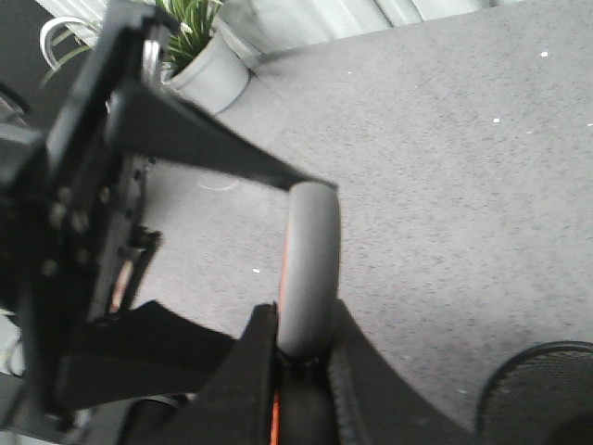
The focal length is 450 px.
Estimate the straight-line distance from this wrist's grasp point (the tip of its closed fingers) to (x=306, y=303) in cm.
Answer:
3.9

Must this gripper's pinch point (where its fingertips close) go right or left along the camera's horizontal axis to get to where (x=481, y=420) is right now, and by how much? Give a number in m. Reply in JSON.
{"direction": "right", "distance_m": 0.092}

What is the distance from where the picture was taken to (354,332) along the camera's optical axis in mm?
94

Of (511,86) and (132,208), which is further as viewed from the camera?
(511,86)

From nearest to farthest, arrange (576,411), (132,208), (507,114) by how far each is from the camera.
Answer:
(132,208), (576,411), (507,114)

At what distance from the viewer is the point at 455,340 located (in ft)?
1.202

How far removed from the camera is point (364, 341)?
0.299 ft

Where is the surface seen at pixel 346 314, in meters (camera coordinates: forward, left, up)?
(0.104, -0.011, -0.023)

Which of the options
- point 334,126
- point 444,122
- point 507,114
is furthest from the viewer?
point 334,126

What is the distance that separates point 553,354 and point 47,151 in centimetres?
24.4

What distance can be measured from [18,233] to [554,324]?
33.4 cm

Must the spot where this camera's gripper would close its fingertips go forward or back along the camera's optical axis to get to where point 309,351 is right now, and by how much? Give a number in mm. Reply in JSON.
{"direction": "back", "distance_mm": 33}

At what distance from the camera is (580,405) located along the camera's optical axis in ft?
0.903

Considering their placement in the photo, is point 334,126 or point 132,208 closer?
point 132,208

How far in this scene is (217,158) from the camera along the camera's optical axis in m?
0.161

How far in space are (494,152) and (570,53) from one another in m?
0.135

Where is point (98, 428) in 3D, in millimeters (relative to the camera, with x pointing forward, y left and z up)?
(317, 139, -149)

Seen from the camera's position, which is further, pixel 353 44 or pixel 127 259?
pixel 353 44

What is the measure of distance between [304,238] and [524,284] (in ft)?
1.082

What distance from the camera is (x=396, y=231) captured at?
48.1cm

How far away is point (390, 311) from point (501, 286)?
0.329ft

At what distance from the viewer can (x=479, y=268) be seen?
392 mm

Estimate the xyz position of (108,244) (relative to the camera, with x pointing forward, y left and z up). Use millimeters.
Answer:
(168, 70, -12)

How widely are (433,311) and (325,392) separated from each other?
1.093 ft

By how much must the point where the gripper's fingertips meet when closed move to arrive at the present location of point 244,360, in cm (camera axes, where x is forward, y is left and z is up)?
(-3.2, 1.1, 0.4)

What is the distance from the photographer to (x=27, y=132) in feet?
0.478

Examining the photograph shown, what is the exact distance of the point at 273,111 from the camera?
0.900 meters
